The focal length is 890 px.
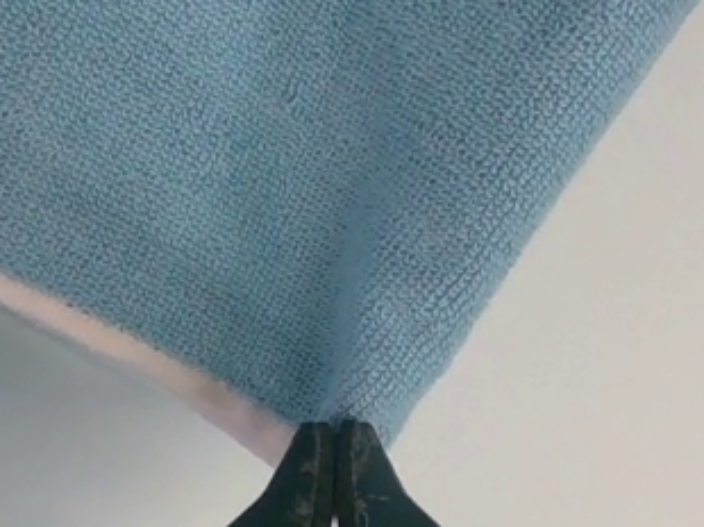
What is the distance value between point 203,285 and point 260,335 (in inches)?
0.52

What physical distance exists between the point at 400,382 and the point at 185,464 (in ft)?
0.19

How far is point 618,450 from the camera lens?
0.21 m

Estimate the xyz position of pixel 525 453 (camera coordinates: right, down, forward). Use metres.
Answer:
(0.041, 0.045, 0.207)

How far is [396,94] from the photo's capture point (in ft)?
0.49

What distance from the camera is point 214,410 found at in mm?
157

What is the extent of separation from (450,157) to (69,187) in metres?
0.06

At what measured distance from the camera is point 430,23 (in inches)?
5.86

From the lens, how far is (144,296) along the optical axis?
154 mm

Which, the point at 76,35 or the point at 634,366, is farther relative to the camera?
the point at 634,366

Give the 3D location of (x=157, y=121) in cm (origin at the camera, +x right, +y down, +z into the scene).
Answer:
(-3.3, -2.4, 15.0)

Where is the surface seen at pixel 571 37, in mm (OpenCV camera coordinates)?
(35, -36, 145)

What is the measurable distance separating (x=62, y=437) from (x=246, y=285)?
0.171 ft

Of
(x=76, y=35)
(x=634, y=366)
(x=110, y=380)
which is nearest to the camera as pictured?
(x=76, y=35)

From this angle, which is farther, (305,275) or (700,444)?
(700,444)

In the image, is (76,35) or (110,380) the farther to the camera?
(110,380)

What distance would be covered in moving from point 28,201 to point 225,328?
3.9cm

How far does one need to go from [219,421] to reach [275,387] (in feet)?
0.04

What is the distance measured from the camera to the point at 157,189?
0.15 m

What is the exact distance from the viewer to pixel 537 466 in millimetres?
209

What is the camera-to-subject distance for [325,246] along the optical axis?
155mm

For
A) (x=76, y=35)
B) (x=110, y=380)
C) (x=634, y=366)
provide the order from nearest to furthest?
1. (x=76, y=35)
2. (x=110, y=380)
3. (x=634, y=366)

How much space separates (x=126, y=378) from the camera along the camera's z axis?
0.567 ft
